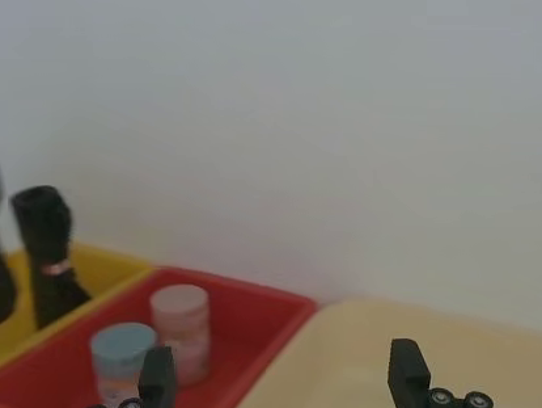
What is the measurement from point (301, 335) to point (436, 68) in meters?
0.22

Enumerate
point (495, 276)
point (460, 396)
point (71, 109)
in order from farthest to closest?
point (71, 109) > point (460, 396) > point (495, 276)

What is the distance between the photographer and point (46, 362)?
40.2cm

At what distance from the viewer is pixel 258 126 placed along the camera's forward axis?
1.510 ft

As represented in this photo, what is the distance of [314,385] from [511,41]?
30.1cm

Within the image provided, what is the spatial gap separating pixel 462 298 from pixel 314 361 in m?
0.13

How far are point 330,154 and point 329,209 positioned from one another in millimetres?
49

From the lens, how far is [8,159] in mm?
631

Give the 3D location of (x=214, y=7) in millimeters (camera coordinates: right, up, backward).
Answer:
(-48, 164, -445)

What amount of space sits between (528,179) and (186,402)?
0.33 m

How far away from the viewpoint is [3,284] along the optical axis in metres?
0.39

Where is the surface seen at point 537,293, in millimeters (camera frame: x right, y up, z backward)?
(202, -68, -387)

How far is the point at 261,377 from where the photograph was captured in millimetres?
368

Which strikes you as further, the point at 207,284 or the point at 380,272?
the point at 207,284

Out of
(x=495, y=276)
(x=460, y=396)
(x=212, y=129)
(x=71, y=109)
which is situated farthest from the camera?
(x=71, y=109)

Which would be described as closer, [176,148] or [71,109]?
[176,148]

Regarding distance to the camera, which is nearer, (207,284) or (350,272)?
(350,272)

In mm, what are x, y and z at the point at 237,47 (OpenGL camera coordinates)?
(-28, 131, -446)

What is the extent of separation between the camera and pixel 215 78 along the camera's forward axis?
46.6 cm

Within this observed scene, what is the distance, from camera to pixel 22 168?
62.4 centimetres

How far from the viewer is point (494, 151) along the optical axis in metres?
0.37

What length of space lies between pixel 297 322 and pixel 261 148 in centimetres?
15.6

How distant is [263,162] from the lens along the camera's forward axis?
1.543ft
